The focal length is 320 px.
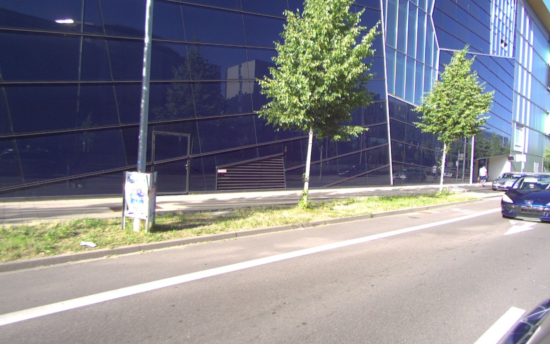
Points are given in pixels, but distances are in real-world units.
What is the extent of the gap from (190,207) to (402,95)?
57.5 feet

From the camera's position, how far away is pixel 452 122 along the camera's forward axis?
50.8ft

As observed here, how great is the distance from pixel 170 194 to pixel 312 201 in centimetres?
507

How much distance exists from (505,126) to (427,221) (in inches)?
1378

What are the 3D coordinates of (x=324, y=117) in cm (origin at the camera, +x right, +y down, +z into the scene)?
(163, -173, 1043)

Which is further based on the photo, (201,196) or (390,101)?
(390,101)

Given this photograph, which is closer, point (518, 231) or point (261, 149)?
point (518, 231)

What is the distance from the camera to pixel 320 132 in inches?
440

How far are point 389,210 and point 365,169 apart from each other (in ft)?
27.8

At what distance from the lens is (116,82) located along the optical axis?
10.2m

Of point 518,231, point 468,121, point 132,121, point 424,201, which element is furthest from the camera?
point 468,121

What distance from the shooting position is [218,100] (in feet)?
41.1

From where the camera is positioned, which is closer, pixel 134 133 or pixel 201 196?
pixel 134 133

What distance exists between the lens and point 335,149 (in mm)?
17271

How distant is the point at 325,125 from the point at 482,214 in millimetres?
6396

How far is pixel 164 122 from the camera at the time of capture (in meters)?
11.2

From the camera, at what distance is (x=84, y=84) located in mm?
9549

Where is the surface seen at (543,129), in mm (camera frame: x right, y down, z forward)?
(41191, -6301, 48424)

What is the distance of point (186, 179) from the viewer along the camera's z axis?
1182 centimetres

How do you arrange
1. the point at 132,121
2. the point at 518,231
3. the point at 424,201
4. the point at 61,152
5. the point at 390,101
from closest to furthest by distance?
the point at 518,231, the point at 61,152, the point at 132,121, the point at 424,201, the point at 390,101

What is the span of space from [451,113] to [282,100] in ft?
36.2

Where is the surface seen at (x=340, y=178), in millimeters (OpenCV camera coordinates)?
(3651, 352, 17655)

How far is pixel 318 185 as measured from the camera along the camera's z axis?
16489 mm
